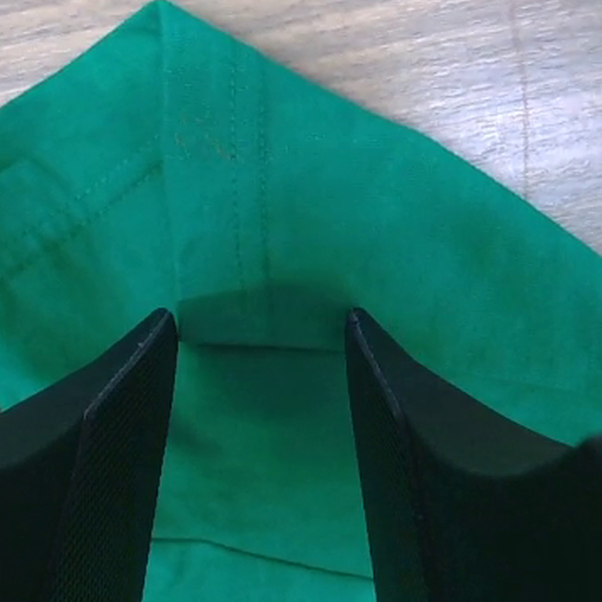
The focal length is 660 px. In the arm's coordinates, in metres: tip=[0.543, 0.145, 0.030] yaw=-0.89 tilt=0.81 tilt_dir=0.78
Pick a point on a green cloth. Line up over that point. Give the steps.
Green cloth: pixel (175, 174)
Spot straight below the gripper: (259, 320)
Error right in the image: about -0.019 m
Error up in the image: about 0.034 m
Image right, in the arm's axes = (cos(yaw), sin(yaw)) = (cos(-0.89), sin(-0.89)) = (0.629, -0.777)
Image up, in the arm's axes = (-sin(yaw), cos(yaw)) = (0.777, 0.629)
Move = error right * image right + error up * image up = -0.019 * (0.629, -0.777) + 0.034 * (0.777, 0.629) = (0.014, 0.036) m
Target = tip + move = (0.543, 0.145) + (0.014, 0.036) = (0.557, 0.181) m
Length of the move = sqrt(0.014^2 + 0.036^2) = 0.039 m
Lined up to begin with (within 0.02 m)? 0.039 >= 0.02, so no
